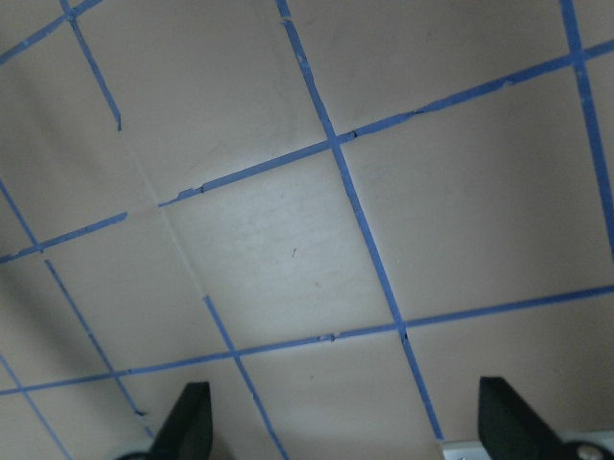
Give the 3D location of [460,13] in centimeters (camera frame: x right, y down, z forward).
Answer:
(13.5, -19.6, 40.6)

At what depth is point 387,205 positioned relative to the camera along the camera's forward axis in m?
0.492

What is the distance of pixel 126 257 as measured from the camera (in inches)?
24.54

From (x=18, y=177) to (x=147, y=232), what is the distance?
20.8 centimetres

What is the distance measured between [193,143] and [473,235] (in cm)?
33.8

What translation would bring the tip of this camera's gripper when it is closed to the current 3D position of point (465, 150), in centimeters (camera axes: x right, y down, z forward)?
(14.4, -13.7, 28.9)

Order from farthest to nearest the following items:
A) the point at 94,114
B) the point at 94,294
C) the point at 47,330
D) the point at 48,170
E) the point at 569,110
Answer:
the point at 47,330 → the point at 94,294 → the point at 48,170 → the point at 94,114 → the point at 569,110

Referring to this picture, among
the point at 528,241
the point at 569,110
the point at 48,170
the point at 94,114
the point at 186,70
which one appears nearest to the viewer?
the point at 569,110

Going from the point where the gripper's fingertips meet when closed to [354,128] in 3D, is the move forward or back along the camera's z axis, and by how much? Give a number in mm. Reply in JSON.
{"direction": "forward", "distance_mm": 311}

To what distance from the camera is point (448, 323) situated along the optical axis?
526mm

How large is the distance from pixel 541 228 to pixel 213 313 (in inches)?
16.74

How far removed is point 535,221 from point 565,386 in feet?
0.696

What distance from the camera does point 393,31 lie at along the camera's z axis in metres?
0.425

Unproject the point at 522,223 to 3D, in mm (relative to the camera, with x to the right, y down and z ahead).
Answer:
(218, -3, 460)

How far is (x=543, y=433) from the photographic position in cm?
11.2

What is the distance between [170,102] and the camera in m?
0.516

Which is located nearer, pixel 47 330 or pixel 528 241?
pixel 528 241

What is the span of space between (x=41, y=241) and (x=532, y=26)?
0.685 meters

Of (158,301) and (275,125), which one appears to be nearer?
(275,125)

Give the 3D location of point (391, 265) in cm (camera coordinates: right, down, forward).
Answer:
(9.3, 4.5, 51.8)

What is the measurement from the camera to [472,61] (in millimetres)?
417

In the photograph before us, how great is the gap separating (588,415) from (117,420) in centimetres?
72.1

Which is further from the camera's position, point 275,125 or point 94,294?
point 94,294

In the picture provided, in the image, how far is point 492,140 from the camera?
43.8cm

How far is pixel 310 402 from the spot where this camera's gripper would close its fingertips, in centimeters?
51.0

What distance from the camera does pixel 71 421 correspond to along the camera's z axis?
2.663 ft

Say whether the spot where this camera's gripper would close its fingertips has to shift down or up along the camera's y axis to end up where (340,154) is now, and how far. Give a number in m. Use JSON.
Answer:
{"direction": "up", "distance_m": 0.139}
